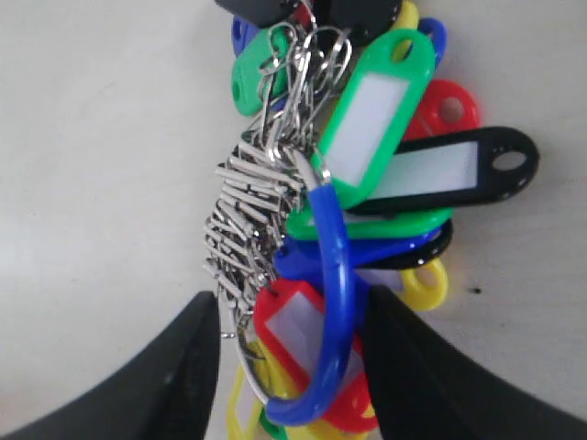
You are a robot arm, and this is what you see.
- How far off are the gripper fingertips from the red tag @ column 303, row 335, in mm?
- 5 mm
